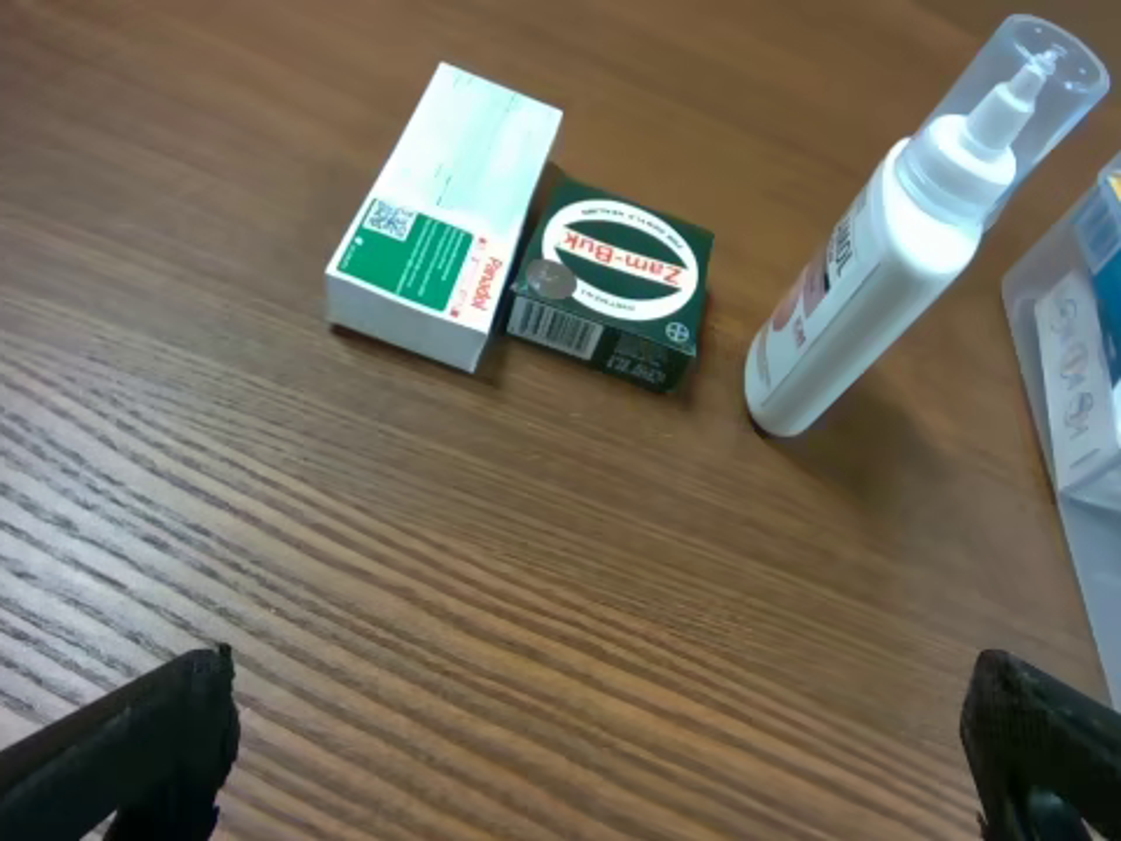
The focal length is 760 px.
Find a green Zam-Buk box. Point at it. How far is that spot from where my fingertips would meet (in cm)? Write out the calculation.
Where the fingertips would meet: pixel (595, 690), depth ≈ 9.5 cm
Green Zam-Buk box: pixel (610, 281), depth ≈ 25.7 cm
Forward = object depth − fingertip depth = 25.7 − 9.5 = 16.2 cm
Right of the fingertips ≈ 0.3 cm
Down from the fingertips ≈ -8.1 cm
Total distance = √(forward² + right² + down²) = √(16.2² + 0.3² + (-8.1)²) = 18.1 cm
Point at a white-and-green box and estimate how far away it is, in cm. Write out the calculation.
Location: (423, 258)
Opposite edges: (375, 188), (518, 240)
Apparent span = √((518 − 375)² + (240 − 188)²) = 152 px
True span ≈ 4.9 cm
Distance = focal length × true span / apparent span = 760 × 4.9 / 152 = 24.5 cm
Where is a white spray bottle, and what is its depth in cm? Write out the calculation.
Location: (907, 237)
Opposite edges: (864, 190), (963, 269)
Apparent span = √((963 − 864)² + (269 − 190)²) = 127 px
True span ≈ 3.5 cm
Distance = focal length × true span / apparent span = 760 × 3.5 / 127 = 20.9 cm
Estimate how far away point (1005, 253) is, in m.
0.386
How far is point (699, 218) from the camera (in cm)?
32.8
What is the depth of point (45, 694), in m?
0.171
